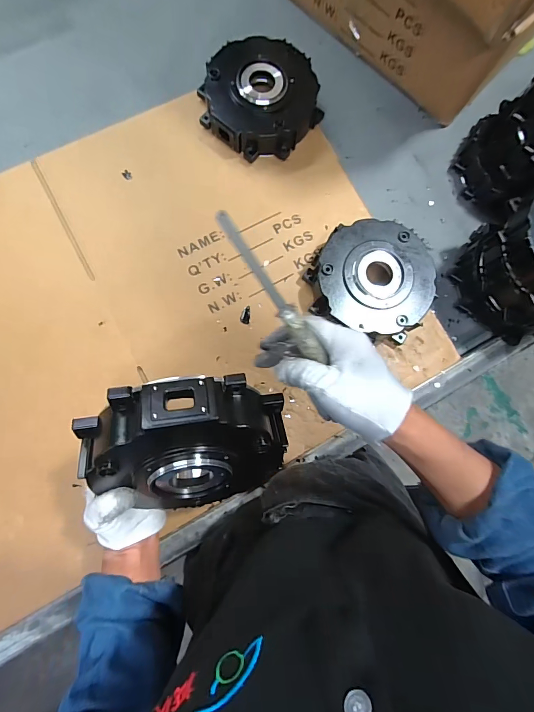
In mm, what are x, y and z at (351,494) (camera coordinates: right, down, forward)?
(98, 160, 416)

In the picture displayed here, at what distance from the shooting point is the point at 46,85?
586 mm

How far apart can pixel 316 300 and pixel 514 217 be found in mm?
277

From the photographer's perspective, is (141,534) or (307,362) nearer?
(307,362)

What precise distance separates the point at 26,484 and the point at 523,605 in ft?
1.83

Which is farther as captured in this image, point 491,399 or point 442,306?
point 491,399

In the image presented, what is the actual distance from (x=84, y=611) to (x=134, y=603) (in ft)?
0.15

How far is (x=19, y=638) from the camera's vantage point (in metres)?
0.47

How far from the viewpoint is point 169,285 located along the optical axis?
538 millimetres

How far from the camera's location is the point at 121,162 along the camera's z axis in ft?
1.85

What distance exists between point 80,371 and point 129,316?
0.10 metres

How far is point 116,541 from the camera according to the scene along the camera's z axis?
0.35 meters

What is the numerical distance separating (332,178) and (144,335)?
15.22 inches

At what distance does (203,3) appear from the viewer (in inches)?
24.37

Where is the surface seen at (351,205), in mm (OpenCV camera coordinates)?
(136, -241, 574)

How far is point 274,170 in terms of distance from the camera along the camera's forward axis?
573mm

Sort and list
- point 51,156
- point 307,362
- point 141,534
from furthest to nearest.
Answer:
point 51,156 → point 141,534 → point 307,362

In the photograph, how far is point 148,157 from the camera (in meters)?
0.57

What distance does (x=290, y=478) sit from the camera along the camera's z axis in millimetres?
440

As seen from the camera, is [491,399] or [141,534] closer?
[141,534]

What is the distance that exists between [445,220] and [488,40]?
226mm

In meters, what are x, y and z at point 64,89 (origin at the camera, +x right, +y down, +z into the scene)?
(-0.331, -0.435, 0.586)

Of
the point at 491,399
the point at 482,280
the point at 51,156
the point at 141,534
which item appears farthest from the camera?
the point at 491,399
